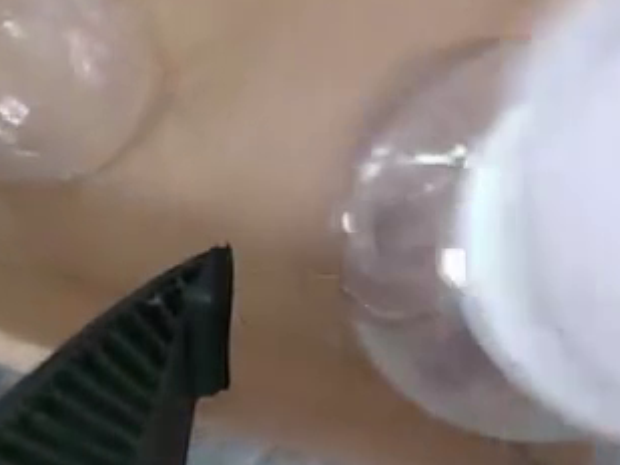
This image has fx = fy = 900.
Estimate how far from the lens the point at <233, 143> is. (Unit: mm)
From where the picture was taken, the point at <233, 143> is about 211 millimeters away.
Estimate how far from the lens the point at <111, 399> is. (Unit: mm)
From where the picture was taken, the point at <111, 399> is about 105 millimeters away.
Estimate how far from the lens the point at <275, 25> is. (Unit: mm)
From where the picture was taken, the point at <275, 25> is about 213 millimeters away.
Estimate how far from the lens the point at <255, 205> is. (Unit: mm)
From where the picture was taken, the point at <255, 205> is about 210 millimeters away.
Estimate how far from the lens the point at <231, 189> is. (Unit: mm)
From where the picture was taken, the point at <231, 189> is about 210 millimeters away.
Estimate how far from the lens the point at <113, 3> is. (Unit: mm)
From where the picture was taken, the point at <113, 3> is about 211 millimeters away.
